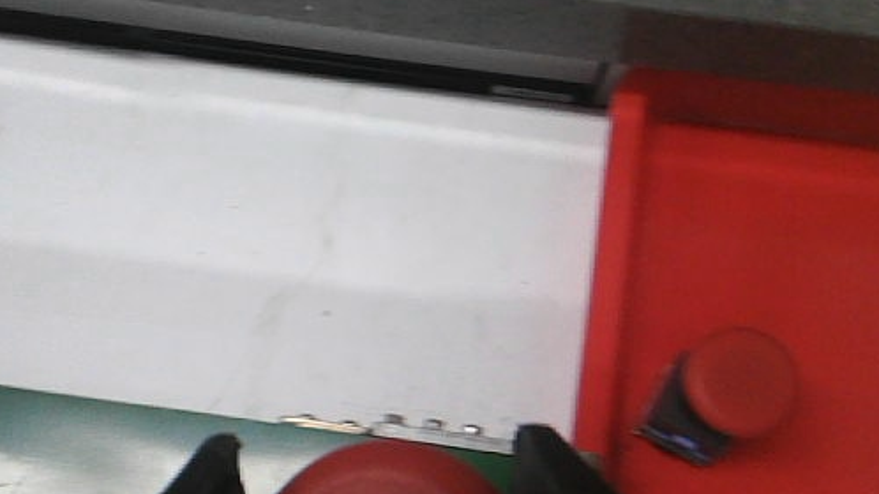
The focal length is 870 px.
(1) I'd like to know the width of the red button located at [738, 374].
A) 2.6cm B) 5.1cm C) 7.3cm D) 3.6cm
Solution: D) 3.6cm
(2) At what distance from the camera does the red tray appear?
A) 39.8cm B) 27.1cm
Solution: A) 39.8cm
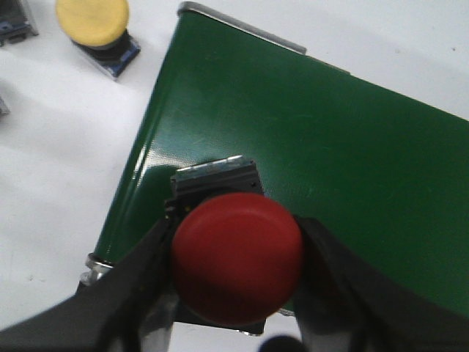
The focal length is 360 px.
(3) I'd like to know the width of the bright red button located at [237, 251].
A) 3.7cm B) 6.1cm
Solution: A) 3.7cm
(4) At what distance from the camera does the bright red button located at [237, 251] appear?
A) 2.2cm B) 1.0cm C) 10.0cm D) 4.7cm
Solution: C) 10.0cm
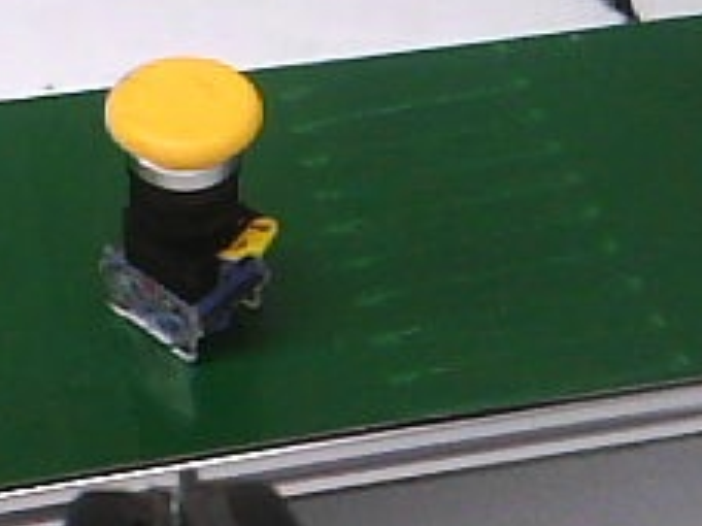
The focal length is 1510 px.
(5) I'd like to know the width of the yellow-capped button located at [180, 112].
A) 0.8cm B) 1.7cm C) 0.4cm D) 3.6cm
Solution: D) 3.6cm
(6) At what distance from the camera does the yellow-capped button located at [180, 112] appear?
A) 35.0cm B) 22.8cm C) 14.9cm D) 53.7cm
Solution: A) 35.0cm
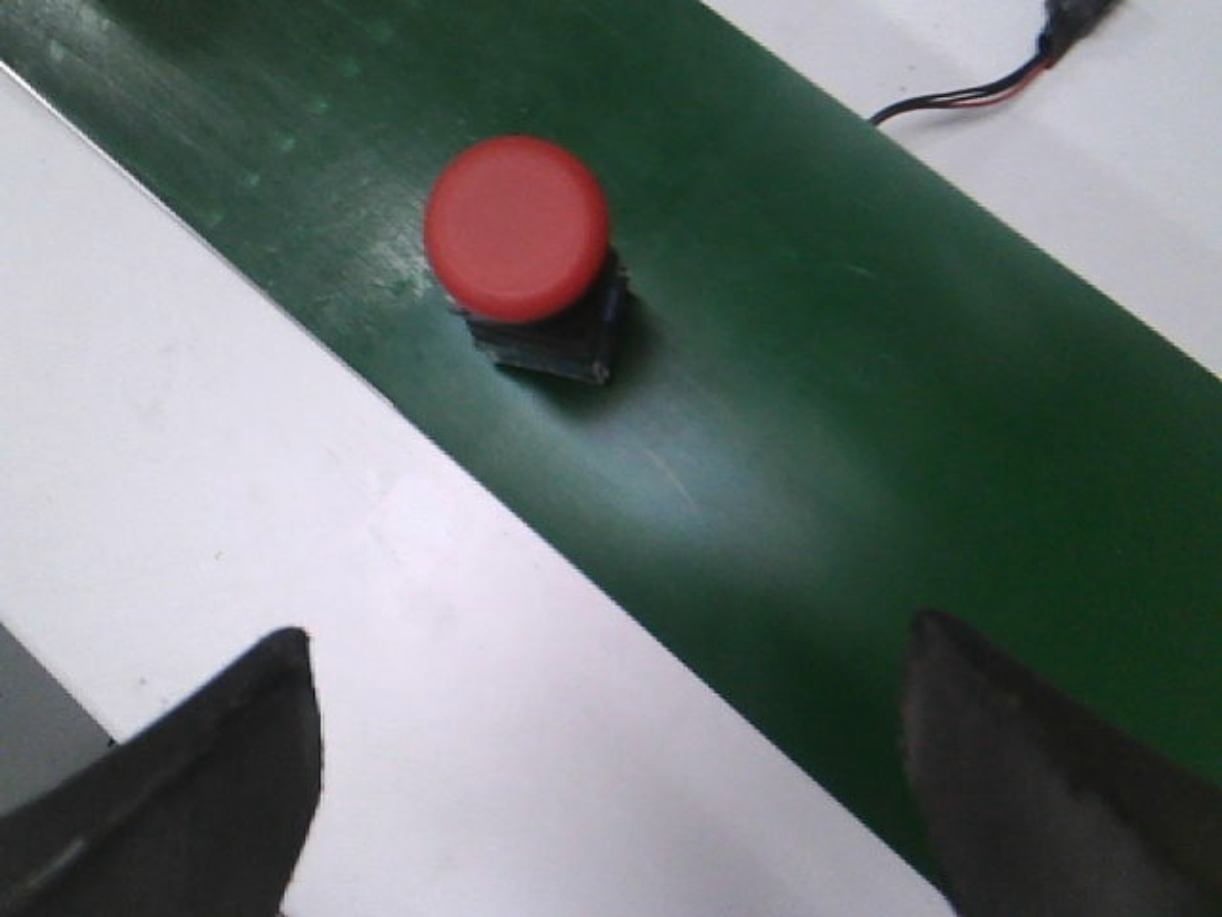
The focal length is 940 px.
(7) At what distance from the camera does the red button appear?
A) 19.6cm B) 93.0cm C) 42.7cm
Solution: A) 19.6cm
